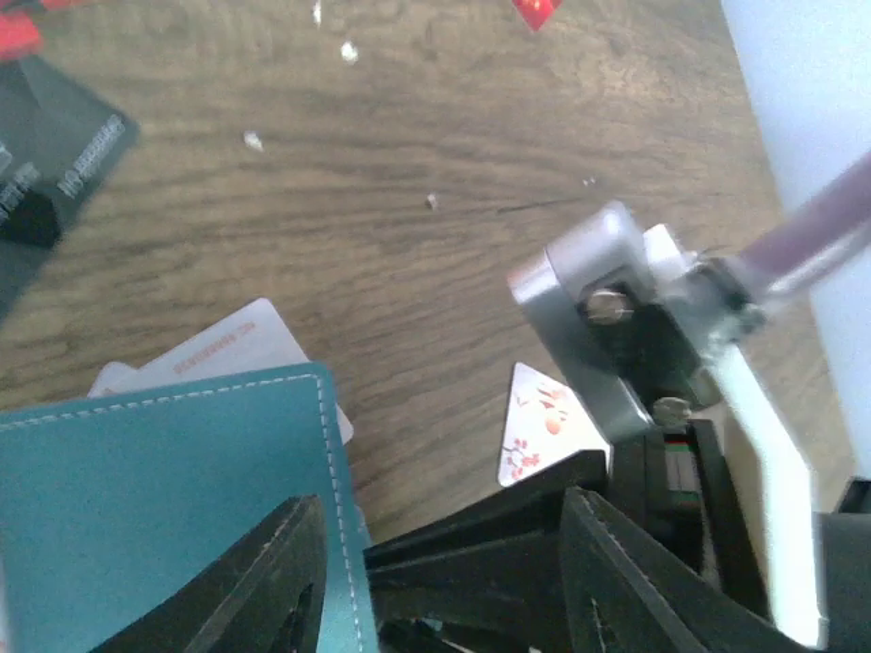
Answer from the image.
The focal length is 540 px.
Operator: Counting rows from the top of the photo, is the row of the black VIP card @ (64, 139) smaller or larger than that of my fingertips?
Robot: Smaller
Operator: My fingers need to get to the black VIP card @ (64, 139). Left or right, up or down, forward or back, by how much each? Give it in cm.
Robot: 10 left, then 6 up, then 8 forward
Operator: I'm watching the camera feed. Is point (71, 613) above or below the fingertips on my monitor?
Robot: Below
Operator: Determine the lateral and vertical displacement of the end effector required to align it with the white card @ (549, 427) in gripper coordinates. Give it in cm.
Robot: 5 right, then 7 down
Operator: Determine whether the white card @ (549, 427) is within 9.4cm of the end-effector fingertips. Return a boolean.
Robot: False
